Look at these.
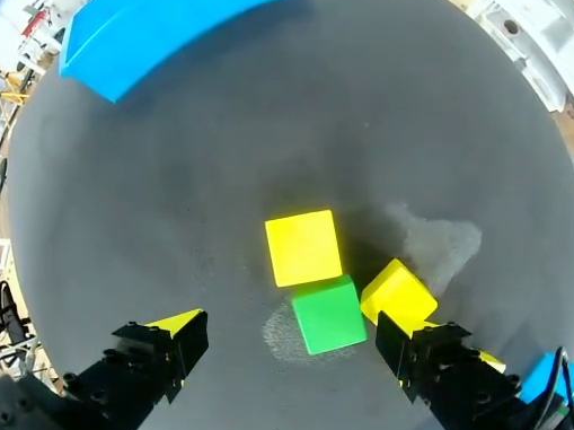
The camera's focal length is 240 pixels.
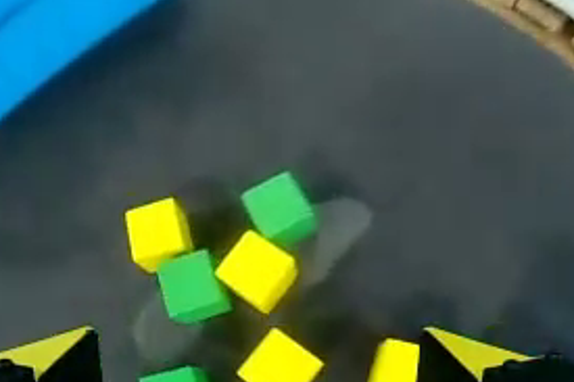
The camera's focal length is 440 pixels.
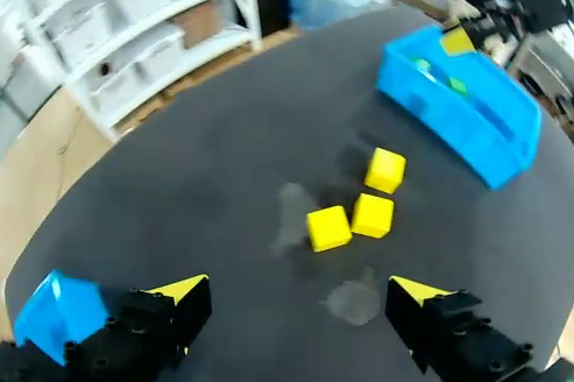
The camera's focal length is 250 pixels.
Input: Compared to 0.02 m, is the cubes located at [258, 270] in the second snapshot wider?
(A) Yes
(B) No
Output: (A) Yes
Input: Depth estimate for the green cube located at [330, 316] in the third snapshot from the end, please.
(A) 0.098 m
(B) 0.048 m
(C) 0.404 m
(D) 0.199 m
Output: (A) 0.098 m
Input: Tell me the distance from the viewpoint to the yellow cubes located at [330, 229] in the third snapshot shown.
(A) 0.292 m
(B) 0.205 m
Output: (B) 0.205 m
